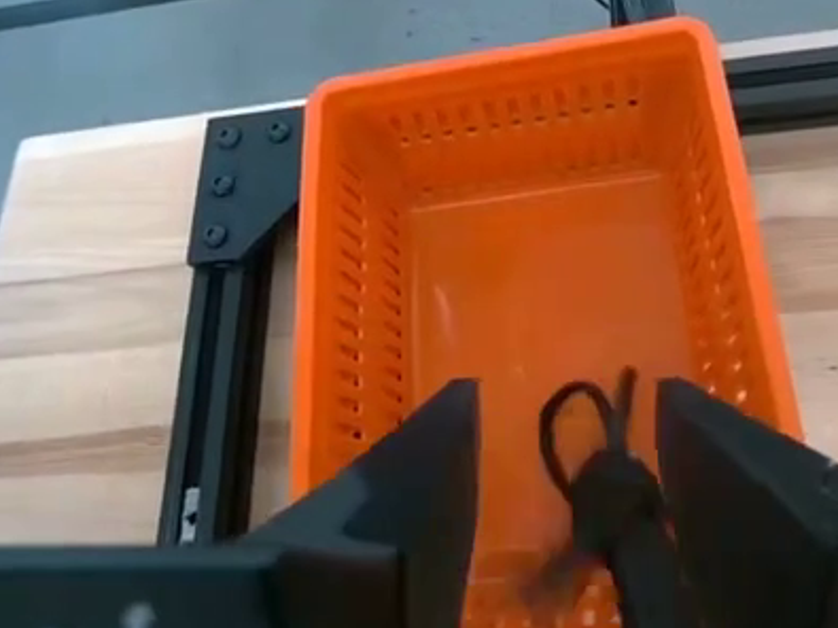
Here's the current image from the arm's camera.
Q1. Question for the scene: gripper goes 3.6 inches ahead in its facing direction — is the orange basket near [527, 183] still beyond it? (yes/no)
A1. Yes

